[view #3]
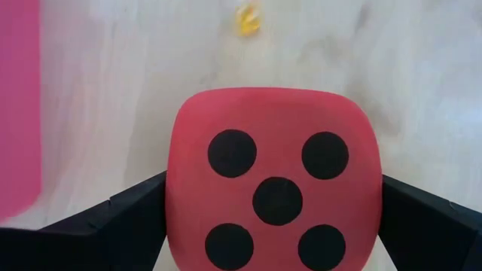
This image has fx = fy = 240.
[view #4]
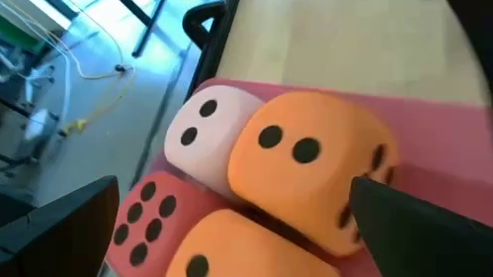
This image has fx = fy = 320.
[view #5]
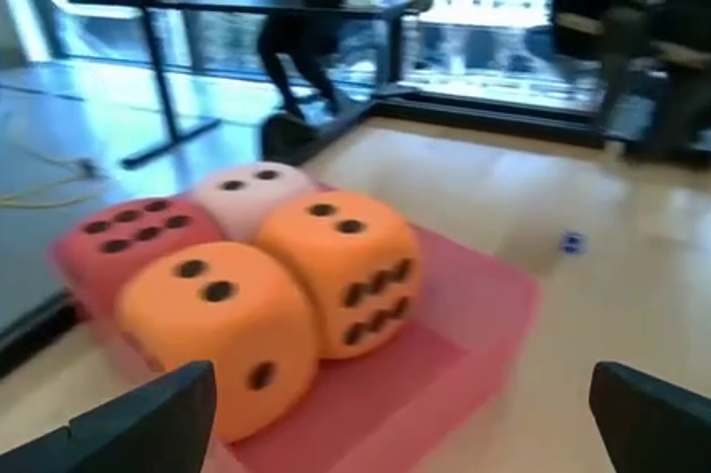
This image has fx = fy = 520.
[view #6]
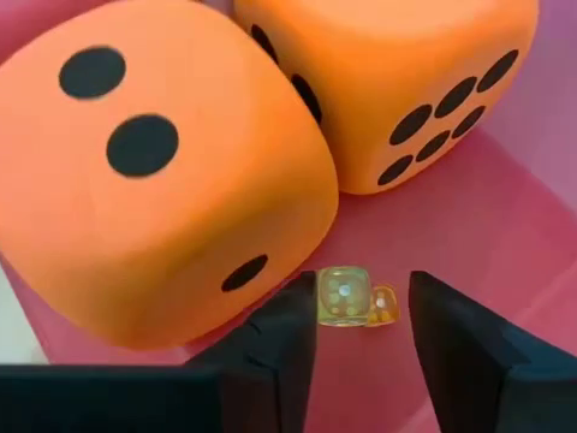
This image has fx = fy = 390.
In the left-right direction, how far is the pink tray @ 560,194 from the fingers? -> Right: 100 millimeters.
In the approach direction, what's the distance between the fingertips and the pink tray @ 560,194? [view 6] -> 76 millimeters.
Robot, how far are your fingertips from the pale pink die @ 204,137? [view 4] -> 133 millimeters.
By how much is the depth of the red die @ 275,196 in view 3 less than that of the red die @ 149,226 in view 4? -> 144 millimeters.
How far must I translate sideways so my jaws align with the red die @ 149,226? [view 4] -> Left: 48 millimeters.
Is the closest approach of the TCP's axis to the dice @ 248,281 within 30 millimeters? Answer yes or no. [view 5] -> No.
